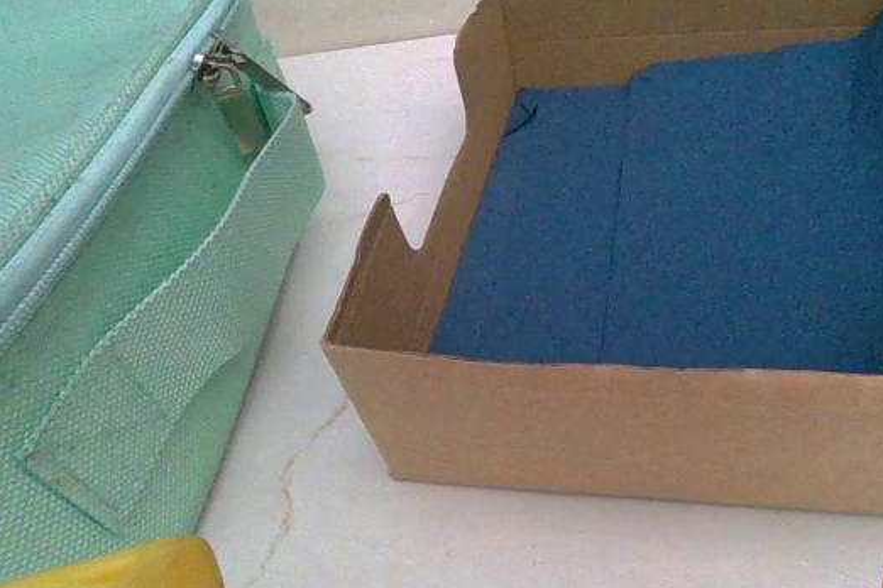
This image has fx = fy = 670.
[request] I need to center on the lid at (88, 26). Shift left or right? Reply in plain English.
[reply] To grasp the lid at (88, 26), the jaws have to slide left.
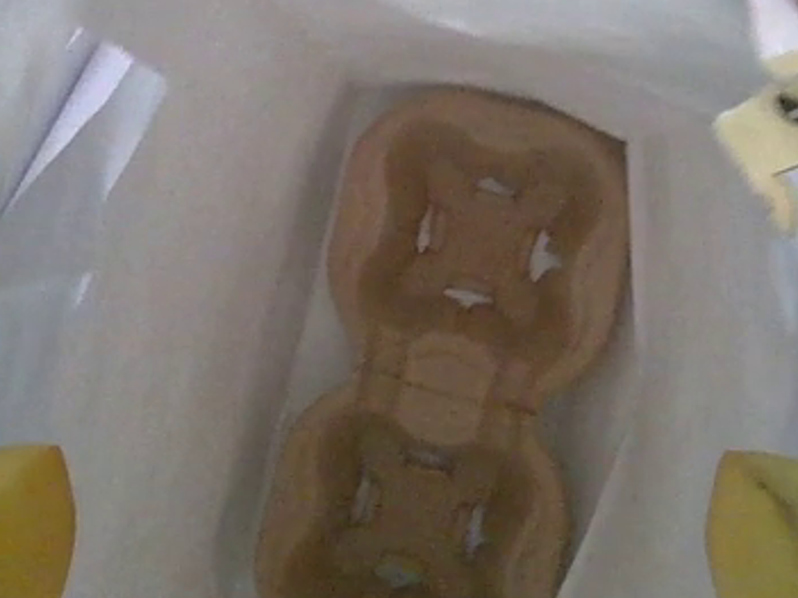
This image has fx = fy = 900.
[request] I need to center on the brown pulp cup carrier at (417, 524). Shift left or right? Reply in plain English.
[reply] To grasp the brown pulp cup carrier at (417, 524), the jaws have to slide right.
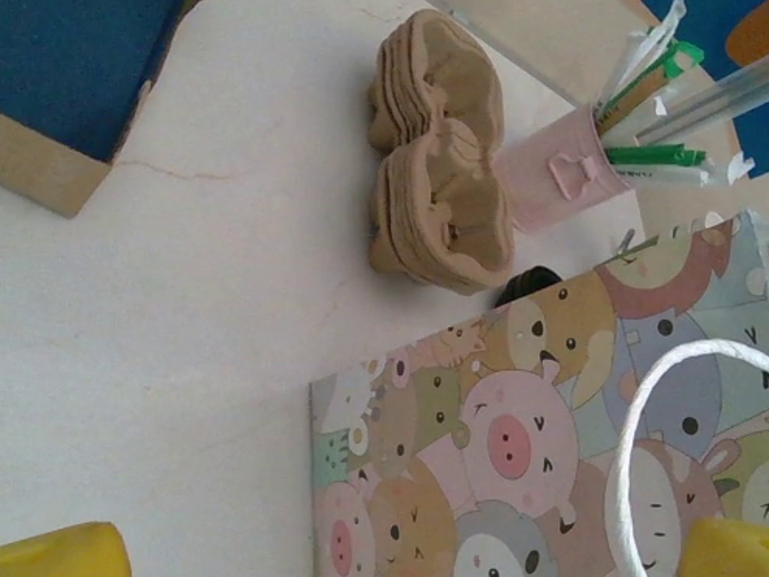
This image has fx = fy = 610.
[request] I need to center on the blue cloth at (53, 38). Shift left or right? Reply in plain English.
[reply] To grasp the blue cloth at (53, 38), the jaws have to slide left.
